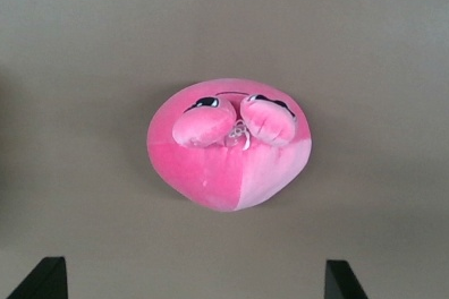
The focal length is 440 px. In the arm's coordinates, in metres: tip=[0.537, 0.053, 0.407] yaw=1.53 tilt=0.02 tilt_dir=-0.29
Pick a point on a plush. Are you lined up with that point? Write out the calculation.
Plush: at (230, 141)
Going straight down, the gripper lands at: (216, 144)
Offset right in the image ≈ 0.013 m
Offset up in the image ≈ -0.001 m
Image right, in the arm's axes = (cos(yaw), sin(yaw)) = (cos(1.53), sin(1.53)) = (0.041, 0.999)
Image up, in the arm's axes = (-sin(yaw), cos(yaw)) = (-0.999, 0.041)
Move = offset right × image right + offset up × image up = 0.013 × (0.041, 0.999) + (-0.001) × (-0.999, 0.041) = (0.002, 0.013) m
Target = tip + move = (0.537, 0.053) + (0.002, 0.013) = (0.539, 0.066) m
Distance to move = √(0.002² + 0.013²) = 0.013 m
Lined up (within 0.02 m)? 0.013 < 0.02, so yes
